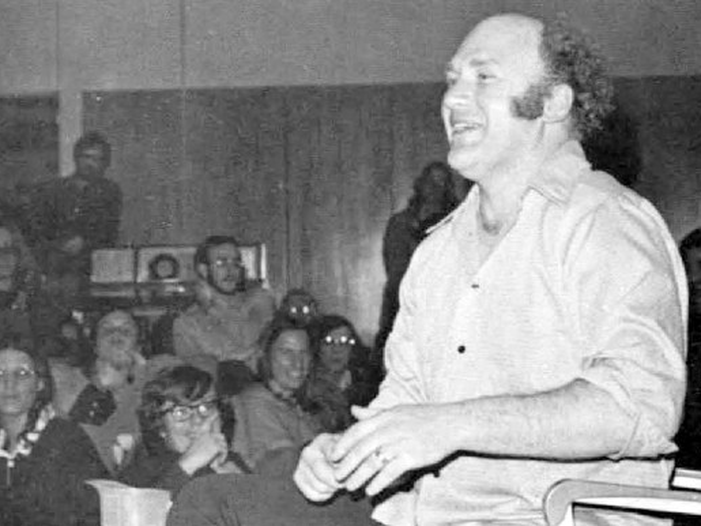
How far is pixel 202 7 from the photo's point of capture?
20.8ft

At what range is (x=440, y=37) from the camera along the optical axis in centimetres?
642

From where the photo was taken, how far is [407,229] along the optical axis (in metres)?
6.15

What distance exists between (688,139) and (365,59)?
5.38ft

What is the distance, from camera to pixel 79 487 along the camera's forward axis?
162 inches

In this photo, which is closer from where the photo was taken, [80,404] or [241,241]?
[80,404]

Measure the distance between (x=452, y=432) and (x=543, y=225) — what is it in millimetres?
375

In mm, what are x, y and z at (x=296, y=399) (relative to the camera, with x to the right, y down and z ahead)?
(-191, 479, 4775)

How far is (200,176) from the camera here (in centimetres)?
650

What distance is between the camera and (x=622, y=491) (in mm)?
1454

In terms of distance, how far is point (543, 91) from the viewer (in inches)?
70.5

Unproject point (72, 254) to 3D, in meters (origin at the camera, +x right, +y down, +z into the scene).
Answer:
(-1.16, -0.04, 5.67)

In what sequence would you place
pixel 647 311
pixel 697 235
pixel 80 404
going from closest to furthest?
pixel 647 311 < pixel 80 404 < pixel 697 235

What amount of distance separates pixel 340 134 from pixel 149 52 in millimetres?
1016

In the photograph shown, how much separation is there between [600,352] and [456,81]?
46 centimetres

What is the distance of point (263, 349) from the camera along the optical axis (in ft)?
16.3

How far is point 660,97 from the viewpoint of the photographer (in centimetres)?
659

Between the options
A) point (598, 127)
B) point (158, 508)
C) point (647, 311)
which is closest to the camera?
point (647, 311)

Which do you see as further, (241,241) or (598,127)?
(241,241)

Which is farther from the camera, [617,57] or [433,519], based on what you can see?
[617,57]

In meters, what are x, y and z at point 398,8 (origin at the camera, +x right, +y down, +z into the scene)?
(0.22, -1.20, 6.45)

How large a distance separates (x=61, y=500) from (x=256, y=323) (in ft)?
4.34

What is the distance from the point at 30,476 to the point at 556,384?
2.94 meters
